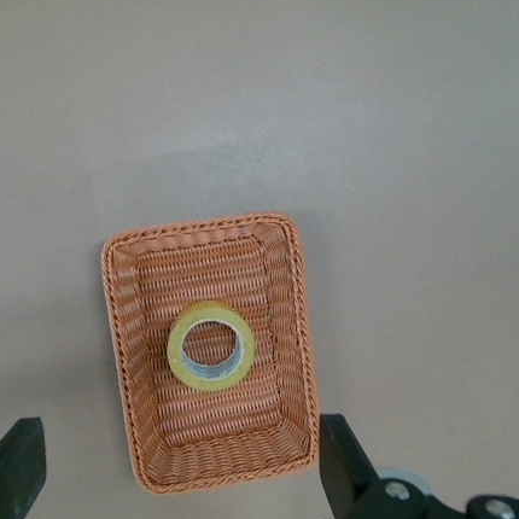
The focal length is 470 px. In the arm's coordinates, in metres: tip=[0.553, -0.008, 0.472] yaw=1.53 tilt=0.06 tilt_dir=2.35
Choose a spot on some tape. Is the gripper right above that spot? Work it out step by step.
Tape: at (205, 378)
Where the gripper would land: (187, 273)
Offset right in the picture: about 0.021 m
Offset up in the picture: about -0.131 m
Picture right, in the arm's axes = (cos(yaw), sin(yaw)) = (cos(1.53), sin(1.53)) = (0.041, 0.999)
Picture up, in the arm's axes = (-sin(yaw), cos(yaw)) = (-0.999, 0.041)
Move = offset right * picture right + offset up * picture up = 0.021 * (0.041, 0.999) + (-0.131) * (-0.999, 0.041) = (0.132, 0.016) m
Goal = tip + move = (0.553, -0.008) + (0.132, 0.016) = (0.685, 0.008) m
Distance to move = sqrt(0.132^2 + 0.016^2) = 0.133 m
Lined up (within 0.02 m)? 0.133 >= 0.02, so no
